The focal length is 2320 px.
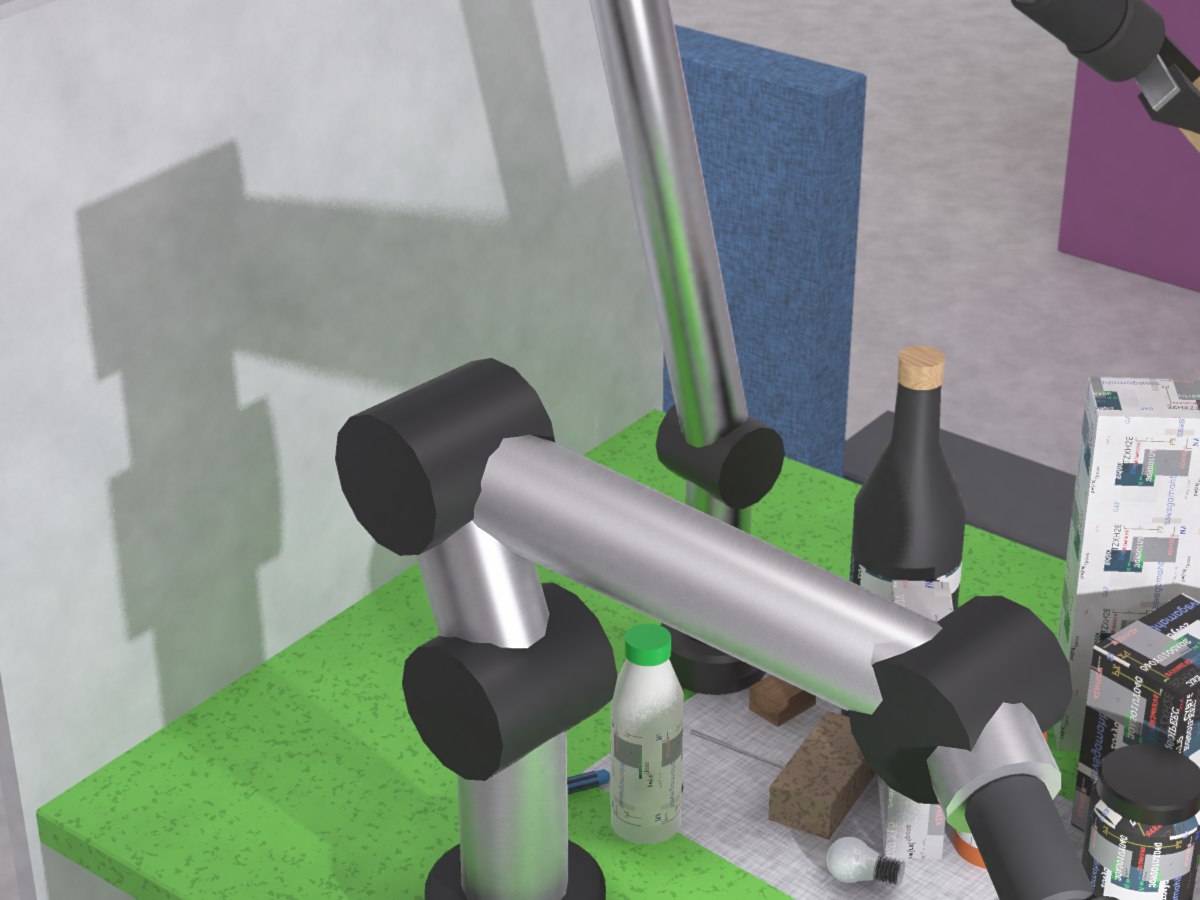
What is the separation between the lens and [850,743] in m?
1.602

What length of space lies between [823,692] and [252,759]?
1.641ft

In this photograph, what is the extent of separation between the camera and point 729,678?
1.692 meters

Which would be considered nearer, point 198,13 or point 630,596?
point 630,596

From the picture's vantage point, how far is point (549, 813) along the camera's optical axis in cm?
141.2

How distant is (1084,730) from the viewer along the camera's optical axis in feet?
5.026

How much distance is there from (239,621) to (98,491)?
0.200 metres

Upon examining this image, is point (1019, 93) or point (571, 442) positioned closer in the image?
point (571, 442)

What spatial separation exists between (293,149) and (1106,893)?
72.8 centimetres

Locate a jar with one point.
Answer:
[1143, 825]

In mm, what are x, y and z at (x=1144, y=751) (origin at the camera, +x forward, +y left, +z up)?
(1445, -339, -188)

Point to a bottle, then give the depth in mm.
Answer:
(646, 740), 1513 mm

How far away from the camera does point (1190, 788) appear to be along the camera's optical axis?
141.3 centimetres

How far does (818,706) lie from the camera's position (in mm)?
1690

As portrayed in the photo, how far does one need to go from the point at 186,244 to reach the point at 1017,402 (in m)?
2.439

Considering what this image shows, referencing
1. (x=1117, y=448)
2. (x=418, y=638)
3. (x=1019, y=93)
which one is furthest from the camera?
(x=1019, y=93)

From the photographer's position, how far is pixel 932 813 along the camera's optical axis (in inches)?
59.94

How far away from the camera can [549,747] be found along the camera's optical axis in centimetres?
138.7

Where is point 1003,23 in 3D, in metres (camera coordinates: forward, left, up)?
(5.330, -0.928, 0.981)
